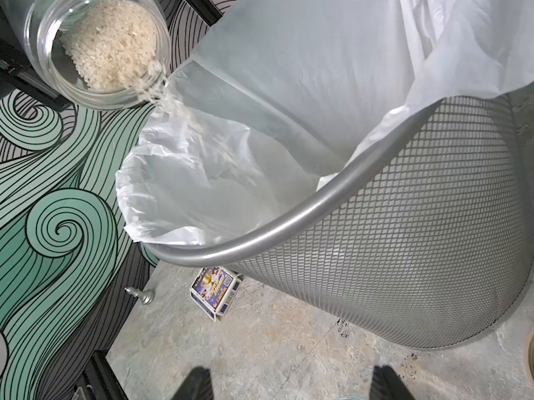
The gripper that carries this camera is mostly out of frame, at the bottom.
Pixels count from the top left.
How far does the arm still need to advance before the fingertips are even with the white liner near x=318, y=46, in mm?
Roughly 297 millimetres ahead of the tips.

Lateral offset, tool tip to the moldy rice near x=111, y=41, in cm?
11.3 centimetres left, approximately.

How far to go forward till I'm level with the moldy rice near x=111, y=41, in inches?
6.6 inches or so.

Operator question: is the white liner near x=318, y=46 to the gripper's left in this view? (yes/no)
No

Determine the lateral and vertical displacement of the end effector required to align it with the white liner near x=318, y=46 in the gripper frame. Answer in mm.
The gripper should go 28 millimetres right and 55 millimetres up.

